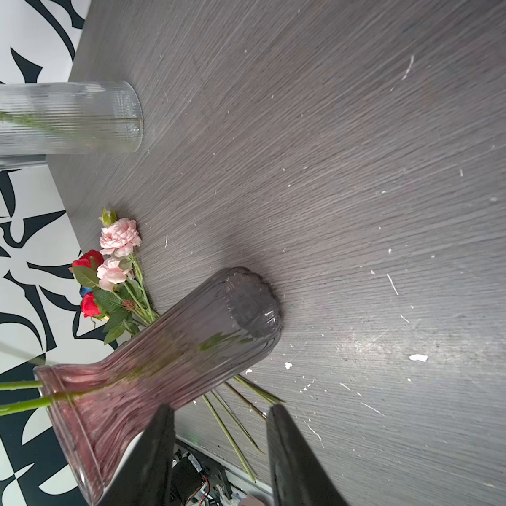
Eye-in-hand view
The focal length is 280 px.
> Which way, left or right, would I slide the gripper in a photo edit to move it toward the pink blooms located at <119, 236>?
Left.
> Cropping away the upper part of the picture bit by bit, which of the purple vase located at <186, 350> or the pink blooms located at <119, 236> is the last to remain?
The purple vase.
